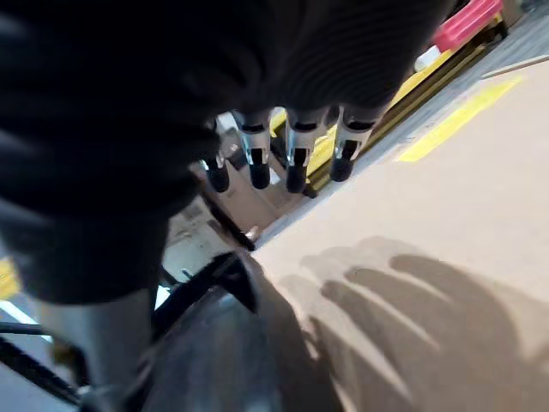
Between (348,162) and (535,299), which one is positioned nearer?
(535,299)

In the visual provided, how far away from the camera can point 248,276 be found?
139 millimetres

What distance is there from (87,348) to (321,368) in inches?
3.41

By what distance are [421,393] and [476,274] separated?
0.053 meters

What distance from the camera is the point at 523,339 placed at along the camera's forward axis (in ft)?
0.265

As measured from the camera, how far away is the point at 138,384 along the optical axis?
11.0 cm

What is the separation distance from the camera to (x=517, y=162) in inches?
5.47

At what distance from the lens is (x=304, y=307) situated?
0.536 ft

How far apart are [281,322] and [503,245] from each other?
3.74 inches

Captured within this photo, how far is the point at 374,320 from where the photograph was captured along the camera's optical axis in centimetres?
12.2

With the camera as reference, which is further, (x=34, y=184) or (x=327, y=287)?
(x=327, y=287)

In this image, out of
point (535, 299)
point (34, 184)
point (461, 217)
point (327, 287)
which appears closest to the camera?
point (34, 184)

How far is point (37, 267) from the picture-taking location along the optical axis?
0.064 meters

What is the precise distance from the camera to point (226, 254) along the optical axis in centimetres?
17.4

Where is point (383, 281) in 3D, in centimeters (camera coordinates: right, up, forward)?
(6.1, -3.1, 13.7)

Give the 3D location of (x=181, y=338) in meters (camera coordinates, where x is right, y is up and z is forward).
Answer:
(-0.042, -0.062, 0.141)

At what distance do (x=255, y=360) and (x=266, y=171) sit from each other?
0.369ft

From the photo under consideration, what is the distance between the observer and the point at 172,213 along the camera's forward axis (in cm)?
7.2

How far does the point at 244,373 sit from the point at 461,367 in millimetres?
73

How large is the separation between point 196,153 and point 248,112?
0.113 feet

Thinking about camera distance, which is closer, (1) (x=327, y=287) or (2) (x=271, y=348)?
(2) (x=271, y=348)

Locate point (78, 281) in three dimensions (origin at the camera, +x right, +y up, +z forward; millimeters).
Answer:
(-44, -15, 65)

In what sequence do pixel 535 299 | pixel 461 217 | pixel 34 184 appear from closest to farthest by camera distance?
pixel 34 184 < pixel 535 299 < pixel 461 217
